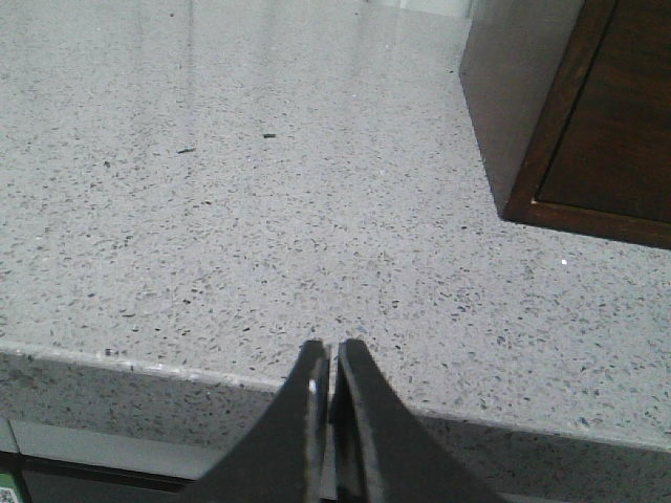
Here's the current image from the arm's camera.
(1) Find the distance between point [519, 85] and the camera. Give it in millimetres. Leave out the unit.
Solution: 279
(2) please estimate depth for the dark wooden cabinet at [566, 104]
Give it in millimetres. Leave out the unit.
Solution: 232
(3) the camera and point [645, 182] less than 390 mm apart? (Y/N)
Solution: Y
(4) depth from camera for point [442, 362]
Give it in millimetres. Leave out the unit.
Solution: 188
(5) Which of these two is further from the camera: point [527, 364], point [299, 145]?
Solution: point [299, 145]
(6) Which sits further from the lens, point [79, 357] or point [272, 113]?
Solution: point [272, 113]
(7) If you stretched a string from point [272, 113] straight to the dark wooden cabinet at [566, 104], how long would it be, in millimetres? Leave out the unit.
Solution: 191
